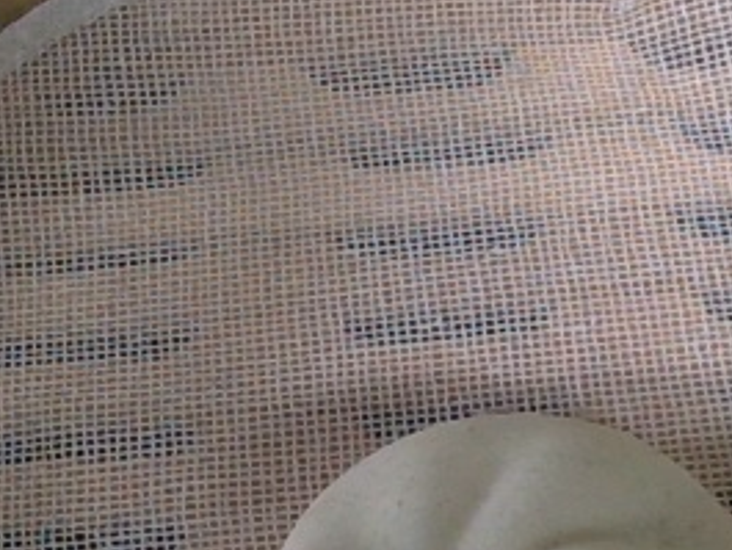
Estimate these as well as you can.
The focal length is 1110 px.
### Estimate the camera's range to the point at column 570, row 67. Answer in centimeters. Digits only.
16.8

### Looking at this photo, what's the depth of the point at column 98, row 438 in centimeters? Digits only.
14.6

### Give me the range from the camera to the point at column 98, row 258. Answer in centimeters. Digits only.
15.5

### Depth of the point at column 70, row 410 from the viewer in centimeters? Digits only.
14.8

